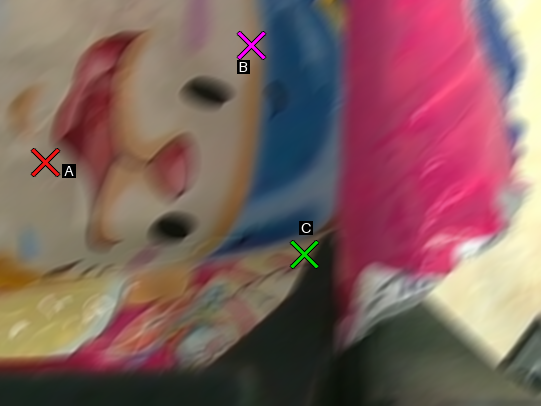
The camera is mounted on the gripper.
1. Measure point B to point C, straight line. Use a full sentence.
The actual distance between point B and point C is close to 4.1 centimetres.
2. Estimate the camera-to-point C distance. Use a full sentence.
In this image, the depth of point C is roughly 14.7 centimetres.
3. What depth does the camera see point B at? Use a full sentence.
Relative to the camera, point B sits at a depth of 14.3 centimetres.
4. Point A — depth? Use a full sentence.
Relative to the camera, point A sits at a depth of 14.8 centimetres.
